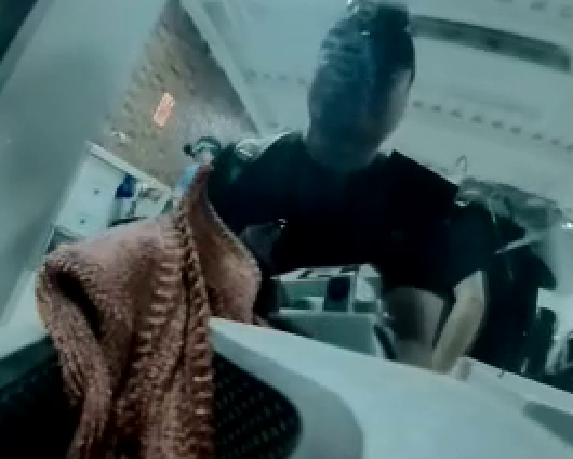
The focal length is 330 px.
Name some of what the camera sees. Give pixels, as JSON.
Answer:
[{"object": "cloth", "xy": [117, 332]}, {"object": "glass", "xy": [420, 137]}]

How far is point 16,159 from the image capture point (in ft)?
1.376

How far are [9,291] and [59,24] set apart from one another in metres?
0.567

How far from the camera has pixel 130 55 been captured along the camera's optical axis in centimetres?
58.1

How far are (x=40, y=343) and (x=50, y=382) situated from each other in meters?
0.011

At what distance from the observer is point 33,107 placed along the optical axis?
1.334 feet

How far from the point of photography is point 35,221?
530 mm

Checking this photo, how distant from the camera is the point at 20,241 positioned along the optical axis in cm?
51.3

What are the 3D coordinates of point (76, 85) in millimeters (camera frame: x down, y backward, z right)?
(-262, -477, -374)

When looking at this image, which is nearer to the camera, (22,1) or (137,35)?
(22,1)

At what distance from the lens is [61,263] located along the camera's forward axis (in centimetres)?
7.2

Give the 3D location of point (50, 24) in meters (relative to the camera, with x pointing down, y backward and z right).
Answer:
(-0.330, -0.364, -0.360)

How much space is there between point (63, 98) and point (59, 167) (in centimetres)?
14.6

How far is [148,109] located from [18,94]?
78.36 inches

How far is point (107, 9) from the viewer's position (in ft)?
1.517

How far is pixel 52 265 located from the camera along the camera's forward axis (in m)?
0.072

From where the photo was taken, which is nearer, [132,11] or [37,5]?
[37,5]
